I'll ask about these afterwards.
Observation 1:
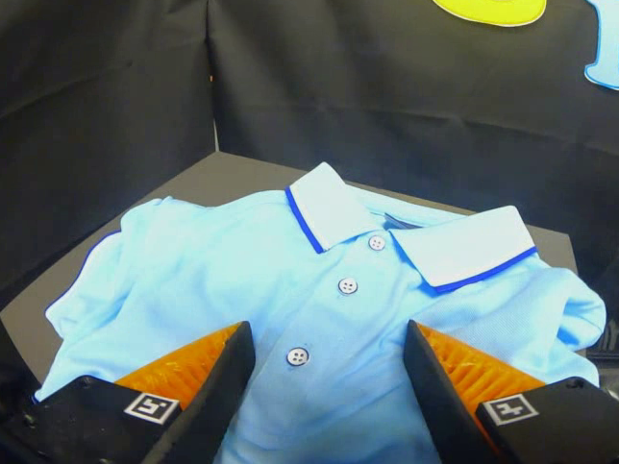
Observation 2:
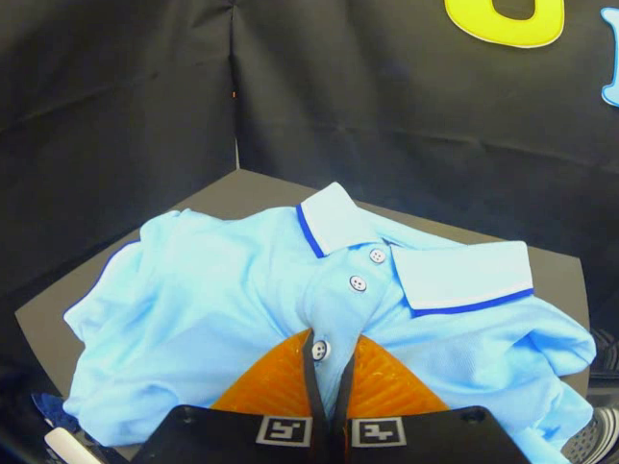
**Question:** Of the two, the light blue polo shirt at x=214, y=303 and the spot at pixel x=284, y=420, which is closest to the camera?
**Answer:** spot at pixel x=284, y=420

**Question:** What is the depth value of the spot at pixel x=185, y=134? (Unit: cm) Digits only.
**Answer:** 64.6

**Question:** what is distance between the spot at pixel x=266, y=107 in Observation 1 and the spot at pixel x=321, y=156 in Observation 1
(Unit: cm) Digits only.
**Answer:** 19.6

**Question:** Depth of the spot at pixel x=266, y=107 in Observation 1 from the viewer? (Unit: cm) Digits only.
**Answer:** 68.4

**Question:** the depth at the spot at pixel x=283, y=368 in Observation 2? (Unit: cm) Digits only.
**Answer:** 10.9

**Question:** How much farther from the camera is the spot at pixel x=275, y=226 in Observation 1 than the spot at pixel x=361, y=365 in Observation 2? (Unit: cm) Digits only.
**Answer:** 8.9

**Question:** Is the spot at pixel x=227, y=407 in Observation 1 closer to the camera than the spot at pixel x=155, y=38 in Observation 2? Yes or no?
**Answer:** Yes

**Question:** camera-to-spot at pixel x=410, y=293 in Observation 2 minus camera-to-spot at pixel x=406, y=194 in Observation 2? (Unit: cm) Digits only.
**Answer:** -58.3

